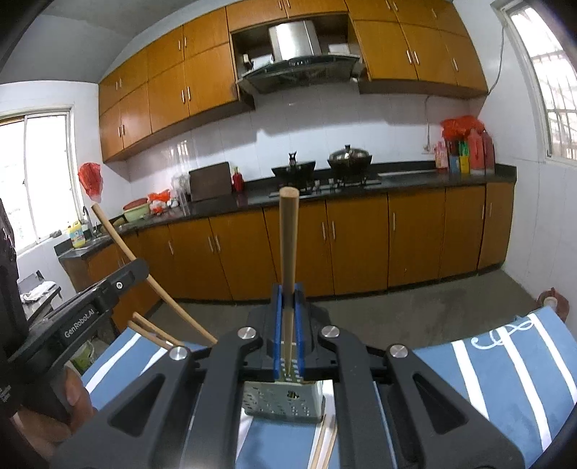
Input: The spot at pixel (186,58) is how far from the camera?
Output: Approx. 1.22 m.
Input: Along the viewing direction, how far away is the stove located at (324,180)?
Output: Approx. 1.55 m.
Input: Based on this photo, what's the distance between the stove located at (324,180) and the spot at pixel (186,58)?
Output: Approx. 1.52 m.
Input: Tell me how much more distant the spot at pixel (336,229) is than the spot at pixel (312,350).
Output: Approx. 1.27 m.
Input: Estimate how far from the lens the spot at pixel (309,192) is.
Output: Approx. 1.36 m.
